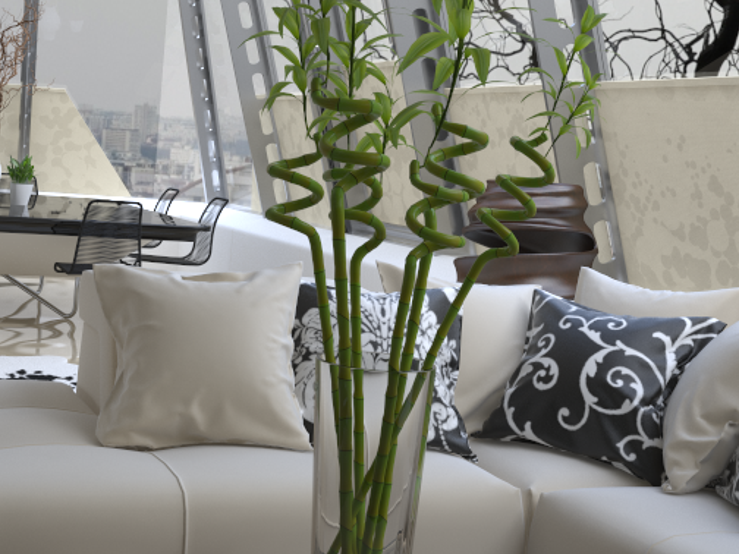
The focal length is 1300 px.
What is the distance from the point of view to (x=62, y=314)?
355 inches

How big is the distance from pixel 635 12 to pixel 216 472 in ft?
12.0

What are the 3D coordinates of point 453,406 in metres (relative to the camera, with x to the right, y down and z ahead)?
(0.24, 0.37, 3.77)

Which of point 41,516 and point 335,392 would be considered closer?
point 335,392

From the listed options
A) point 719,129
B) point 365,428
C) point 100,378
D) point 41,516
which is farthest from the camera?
point 719,129

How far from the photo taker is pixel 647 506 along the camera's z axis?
3.28m

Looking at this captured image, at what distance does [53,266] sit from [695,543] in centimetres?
629

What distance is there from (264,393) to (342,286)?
1.43 metres

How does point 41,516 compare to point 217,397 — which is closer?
point 41,516

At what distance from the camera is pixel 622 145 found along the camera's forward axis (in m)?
6.32

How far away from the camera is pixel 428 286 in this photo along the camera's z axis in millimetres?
4027

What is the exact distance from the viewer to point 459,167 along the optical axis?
7.93 meters

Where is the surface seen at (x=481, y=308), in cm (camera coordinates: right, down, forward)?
(34, 9, 403)

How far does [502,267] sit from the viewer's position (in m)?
5.44

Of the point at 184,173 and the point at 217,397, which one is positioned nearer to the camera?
the point at 217,397

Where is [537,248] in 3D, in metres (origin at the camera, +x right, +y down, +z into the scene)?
(0.75, -0.13, 5.93)

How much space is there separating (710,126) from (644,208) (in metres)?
0.70

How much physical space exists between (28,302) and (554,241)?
511cm

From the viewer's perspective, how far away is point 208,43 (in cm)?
1190

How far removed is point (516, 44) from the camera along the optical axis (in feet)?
23.2

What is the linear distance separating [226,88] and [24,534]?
360 inches

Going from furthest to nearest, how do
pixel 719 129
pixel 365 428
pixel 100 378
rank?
pixel 719 129 > pixel 100 378 > pixel 365 428

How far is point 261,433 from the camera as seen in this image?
349cm
